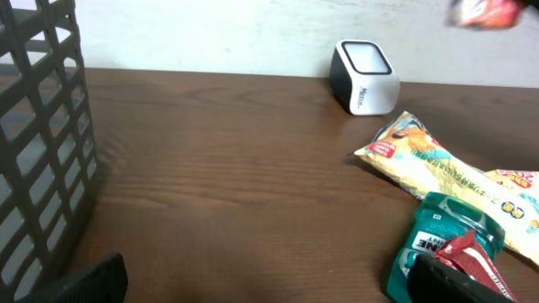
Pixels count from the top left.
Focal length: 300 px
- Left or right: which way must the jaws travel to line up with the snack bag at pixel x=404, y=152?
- It's right for the snack bag at pixel x=404, y=152.
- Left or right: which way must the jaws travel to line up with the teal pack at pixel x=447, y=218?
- It's right for the teal pack at pixel x=447, y=218.
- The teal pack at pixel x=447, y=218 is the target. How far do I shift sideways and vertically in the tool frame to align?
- You'd move 0.171 m right and 0.093 m down.
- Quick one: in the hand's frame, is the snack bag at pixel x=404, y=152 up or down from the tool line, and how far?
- It's 0.063 m down.
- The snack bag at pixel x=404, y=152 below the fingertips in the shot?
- No.
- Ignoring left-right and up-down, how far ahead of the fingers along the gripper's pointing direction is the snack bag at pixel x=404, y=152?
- 0.240 m forward.
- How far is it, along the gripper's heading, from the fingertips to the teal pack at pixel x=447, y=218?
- About 0.154 m.
